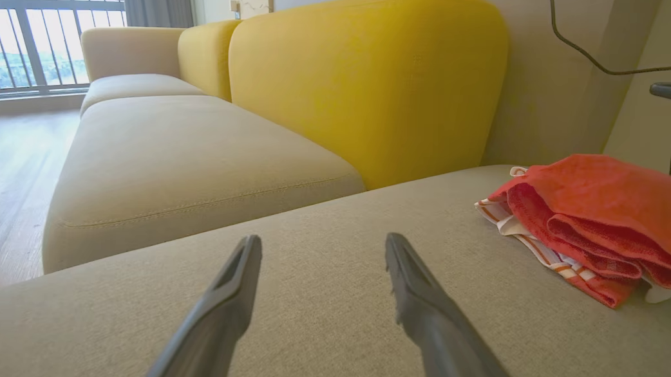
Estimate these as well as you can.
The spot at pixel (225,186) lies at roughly 53 cm from the camera.
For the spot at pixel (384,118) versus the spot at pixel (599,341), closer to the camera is the spot at pixel (599,341).
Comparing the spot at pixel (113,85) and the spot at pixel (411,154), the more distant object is the spot at pixel (113,85).
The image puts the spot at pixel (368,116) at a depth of 68 cm.
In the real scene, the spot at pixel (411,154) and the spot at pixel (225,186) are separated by 38 cm, point to point.
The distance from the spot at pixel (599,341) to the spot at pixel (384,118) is 50 cm.
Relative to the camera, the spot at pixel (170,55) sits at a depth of 228 cm.
